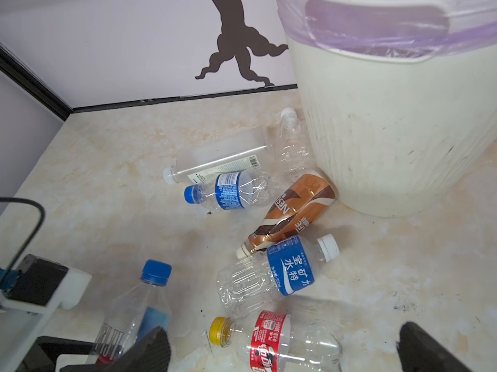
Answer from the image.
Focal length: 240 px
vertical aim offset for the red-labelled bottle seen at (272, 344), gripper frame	157 millimeters down.
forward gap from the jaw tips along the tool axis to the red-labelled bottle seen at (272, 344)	102 millimeters.
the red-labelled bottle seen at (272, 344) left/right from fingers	9 millimeters to the left.
